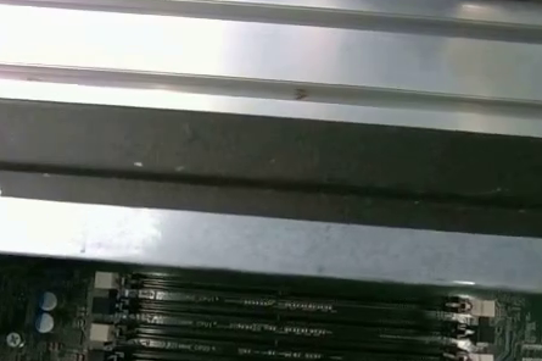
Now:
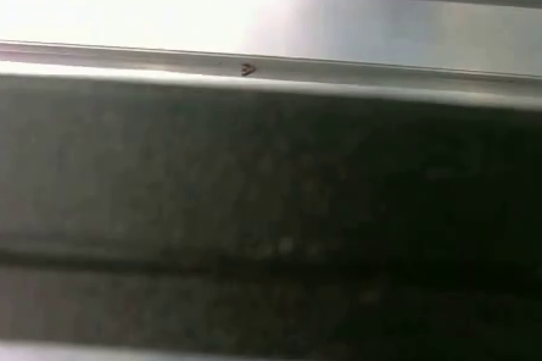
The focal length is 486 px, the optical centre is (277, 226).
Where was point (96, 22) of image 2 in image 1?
[170, 52]
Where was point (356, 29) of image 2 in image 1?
[391, 61]
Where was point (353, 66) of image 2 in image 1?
[389, 92]
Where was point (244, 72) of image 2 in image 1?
[298, 96]
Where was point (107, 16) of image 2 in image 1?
[179, 47]
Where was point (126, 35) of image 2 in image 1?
[194, 64]
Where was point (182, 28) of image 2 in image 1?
[242, 59]
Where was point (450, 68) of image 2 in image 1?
[471, 95]
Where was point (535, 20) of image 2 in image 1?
out of view
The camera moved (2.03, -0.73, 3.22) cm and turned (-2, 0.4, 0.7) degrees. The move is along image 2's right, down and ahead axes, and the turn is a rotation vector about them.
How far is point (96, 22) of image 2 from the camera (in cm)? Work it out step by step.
Match in image 1: (170, 52)
Lens distortion: small
Without the rotation = (170, 52) rotated by (2, -0.4, -0.7) degrees = (163, 34)
Shift in x = 163 - 96 = 67 px
Pixels from centre = 163 - 277 = -114 px
Depth = (focal length × move right - pixels from centre × move ahead) / shift = (486 × 2.03 - (-114) × 3.22) / 67 = (986.58 - (-367.08)) / 67 = 1353.66 / 67 = 20.2 cm
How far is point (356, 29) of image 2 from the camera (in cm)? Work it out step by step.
Match in image 1: (391, 61)
Lens distortion: small
Without the rotation = (391, 61) rotated by (2, -0.4, -0.7) degrees = (387, 41)
Shift in x = 387 - 356 = 31 px
Pixels from centre = 387 - 277 = 110 px
Depth = (focal length × move right - pixels from centre × move ahead) / shift = (486 × 2.03 - 110 × 3.22) / 31 = (986.58 - 354.2) / 31 = 632.38 / 31 = 20.4 cm
